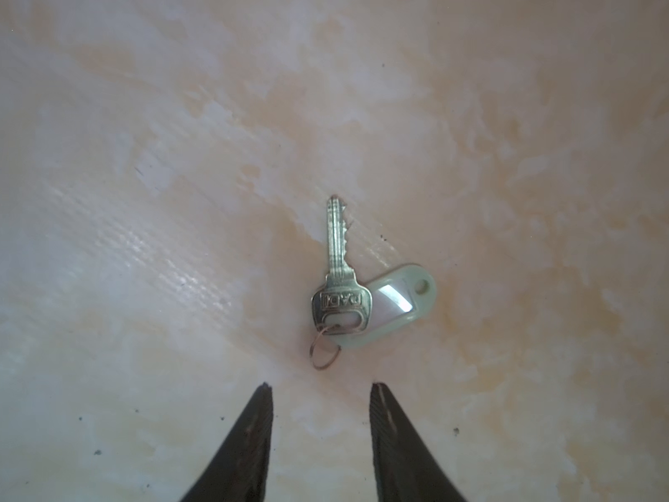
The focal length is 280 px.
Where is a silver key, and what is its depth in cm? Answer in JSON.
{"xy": [343, 300], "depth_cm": 11.6}
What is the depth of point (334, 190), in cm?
10.6
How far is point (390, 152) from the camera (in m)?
0.105
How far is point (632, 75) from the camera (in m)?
0.109
